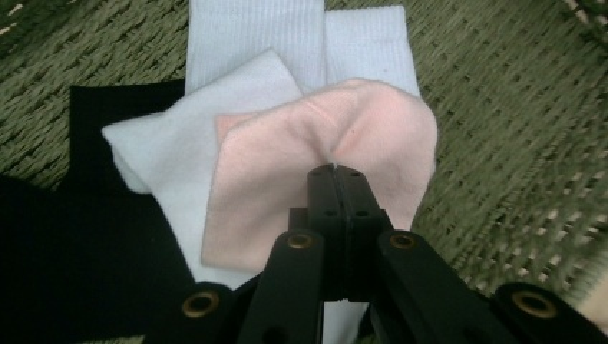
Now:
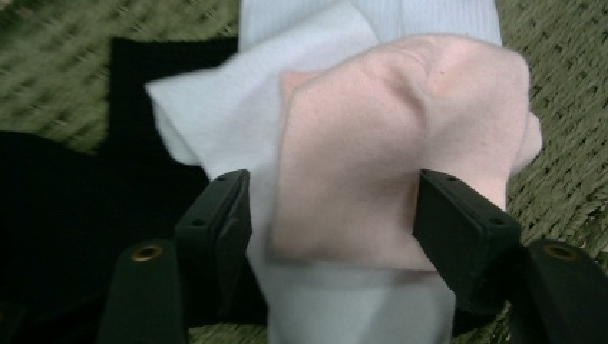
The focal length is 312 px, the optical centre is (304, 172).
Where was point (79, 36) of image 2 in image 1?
[46, 83]
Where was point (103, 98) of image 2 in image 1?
[67, 136]
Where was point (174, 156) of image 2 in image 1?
[129, 187]
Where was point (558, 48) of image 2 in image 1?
[467, 78]
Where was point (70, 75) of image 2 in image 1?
[38, 117]
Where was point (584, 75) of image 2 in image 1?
[489, 101]
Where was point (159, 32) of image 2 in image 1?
[115, 76]
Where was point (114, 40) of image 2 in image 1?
[71, 88]
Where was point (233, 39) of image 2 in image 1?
[181, 81]
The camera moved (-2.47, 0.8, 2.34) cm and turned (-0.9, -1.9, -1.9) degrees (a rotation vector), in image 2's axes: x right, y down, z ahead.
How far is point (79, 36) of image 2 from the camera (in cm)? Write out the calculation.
Same point in image 1: (46, 83)
Lens distortion: small
With the camera's turn undone = (46, 83) rotated by (0.9, 1.9, 1.9) degrees = (65, 72)
Shift in y = 72 - 36 = 36 px
Pixels from centre = 72 - 172 = -100 px
Depth = (focal length × move down - pixels from centre × move ahead) / shift = (312 × 0.8 - (-100) × 2.34) / 36 = (249.6 - (-234)) / 36 = 483.6 / 36 = 13.4 cm
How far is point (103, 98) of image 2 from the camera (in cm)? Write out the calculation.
Same point in image 1: (67, 136)
Lens distortion: small
With the camera's turn undone = (67, 136) rotated by (0.9, 1.9, 1.9) degrees = (84, 124)
Shift in y = 124 - 98 = 26 px
Pixels from centre = 124 - 172 = -48 px
Depth = (focal length × move down - pixels from centre × move ahead) / shift = (312 × 0.8 - (-48) × 2.34) / 26 = (249.6 - (-112.32)) / 26 = 361.92 / 26 = 13.9 cm
